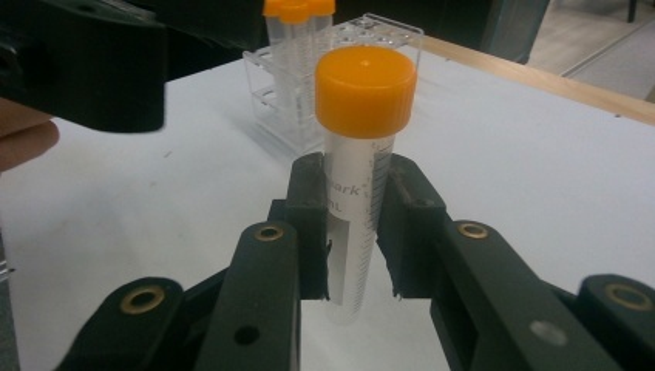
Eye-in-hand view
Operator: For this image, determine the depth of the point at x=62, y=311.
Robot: Approximately 7.8 inches.
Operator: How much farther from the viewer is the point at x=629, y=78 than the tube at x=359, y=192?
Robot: By about 68.9 inches.
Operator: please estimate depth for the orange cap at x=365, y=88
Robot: 2.1 inches from the camera.
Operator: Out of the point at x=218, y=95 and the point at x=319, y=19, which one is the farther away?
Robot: the point at x=218, y=95
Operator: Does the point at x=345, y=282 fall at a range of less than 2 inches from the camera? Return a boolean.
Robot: False
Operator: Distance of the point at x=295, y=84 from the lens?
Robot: Around 10.3 inches.
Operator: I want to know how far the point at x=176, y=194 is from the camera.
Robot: It's 10.7 inches away.
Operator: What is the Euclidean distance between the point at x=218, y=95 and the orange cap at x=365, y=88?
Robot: Just about 14.8 inches.
